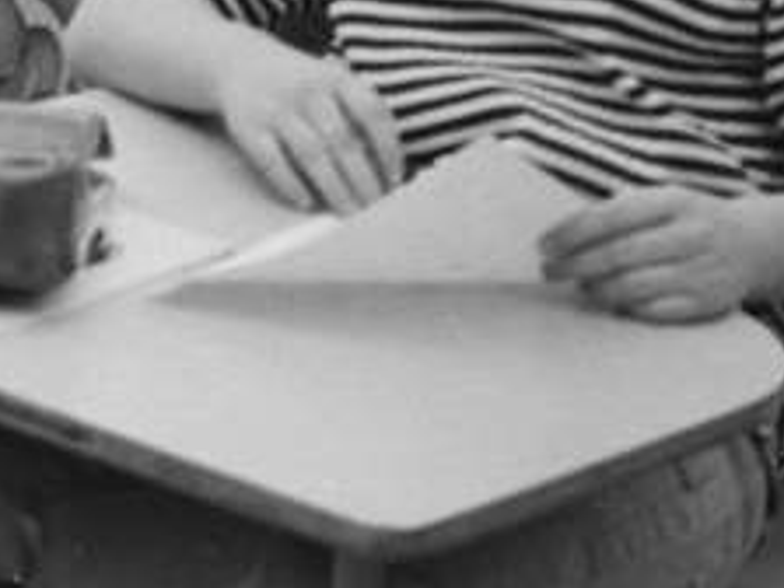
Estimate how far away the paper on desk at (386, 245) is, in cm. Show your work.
Endpoints: (198, 276), (541, 276)
Actual size ≈ 17.3 cm
Apparent size = 541 - 198 = 343 px
Focal length ≈ 3830 px
Distance = focal length · actual size / apparent size = 3830 · 17.3 / 343 = 193.2 cm
